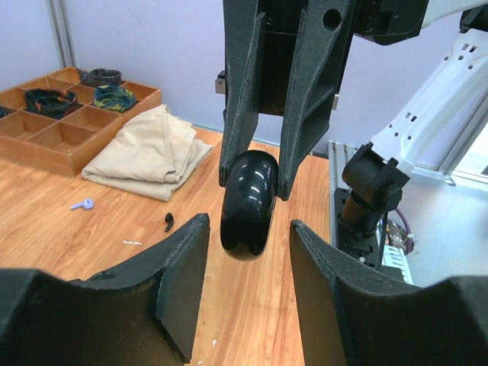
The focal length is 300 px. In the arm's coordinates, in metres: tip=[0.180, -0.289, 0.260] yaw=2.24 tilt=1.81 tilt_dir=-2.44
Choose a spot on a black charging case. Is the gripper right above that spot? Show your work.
Black charging case: pixel (248, 200)
Going straight down, the gripper lands at: (247, 222)
Gap right in the picture ≈ -0.002 m
Gap up in the picture ≈ -0.022 m, after correcting for the viewing angle (in raw pixels, the point is above the landing spot)
Picture right, in the arm's axes = (cos(yaw), sin(yaw)) = (cos(2.24), sin(2.24)) = (-0.620, 0.784)
Picture up, in the arm's axes = (-sin(yaw), cos(yaw)) = (-0.784, -0.620)
Move = gap right · picture right + gap up · picture up = -0.002 · (-0.620, 0.784) + (-0.022) · (-0.784, -0.620) = (0.018, 0.012) m
Target = tip + move = (0.180, -0.289) + (0.018, 0.012) = (0.198, -0.277) m
Distance to move = √(0.018² + 0.012²) = 0.022 m
Lined up (within 0.02 m)? 0.022 ≥ 0.02, so no
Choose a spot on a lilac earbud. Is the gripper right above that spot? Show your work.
Lilac earbud: pixel (82, 203)
Going straight down, the gripper lands at: (247, 222)
Gap right in the picture ≈ -0.241 m
Gap up in the picture ≈ 0.247 m
Picture right, in the arm's axes = (cos(yaw), sin(yaw)) = (cos(2.24), sin(2.24)) = (-0.620, 0.784)
Picture up, in the arm's axes = (-sin(yaw), cos(yaw)) = (-0.784, -0.620)
Move = gap right · picture right + gap up · picture up = -0.241 · (-0.620, 0.784) + 0.247 · (-0.784, -0.620) = (-0.044, -0.342) m
Target = tip + move = (0.180, -0.289) + (-0.044, -0.342) = (0.136, -0.631) m
Distance to move = √((-0.044)² + (-0.342)²) = 0.345 m
Lined up (within 0.02 m)? 0.345 ≥ 0.02, so no
